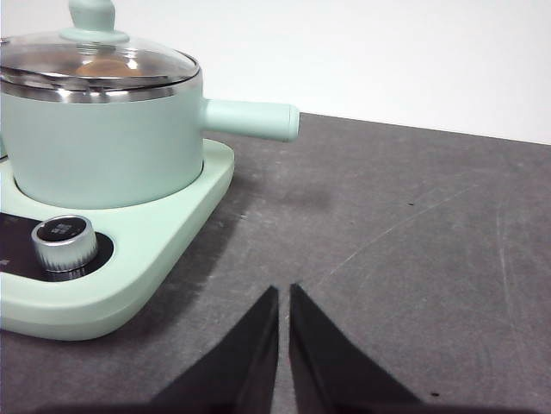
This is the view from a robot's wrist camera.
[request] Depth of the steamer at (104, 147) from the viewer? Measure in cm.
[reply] 26.6 centimeters
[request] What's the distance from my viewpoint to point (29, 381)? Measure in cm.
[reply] 22.6 centimeters
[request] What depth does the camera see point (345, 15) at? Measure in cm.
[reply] 63.7 centimeters
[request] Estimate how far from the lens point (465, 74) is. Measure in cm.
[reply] 64.6 centimeters
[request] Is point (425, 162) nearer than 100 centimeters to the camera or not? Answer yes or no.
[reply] Yes
